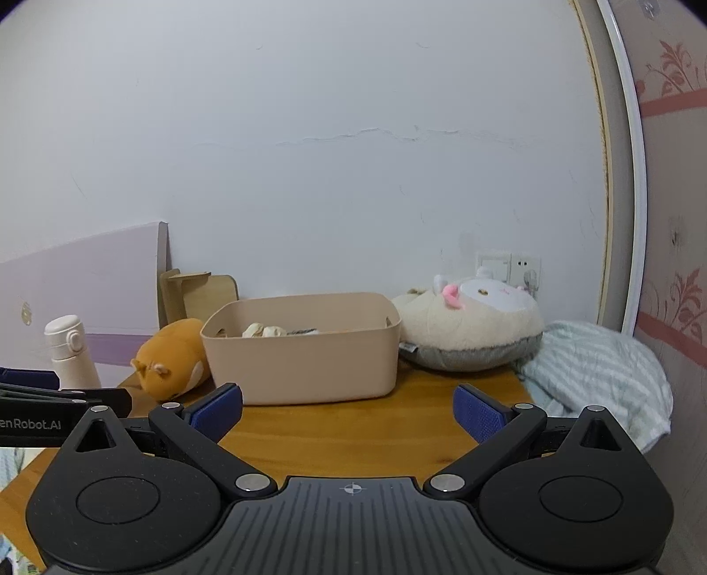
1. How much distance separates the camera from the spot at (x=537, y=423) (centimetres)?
I'd estimate 7.8 centimeters.
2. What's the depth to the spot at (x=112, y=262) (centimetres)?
Depth: 74.8 centimeters.
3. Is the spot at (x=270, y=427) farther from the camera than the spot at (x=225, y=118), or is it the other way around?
The spot at (x=225, y=118) is the more distant one.
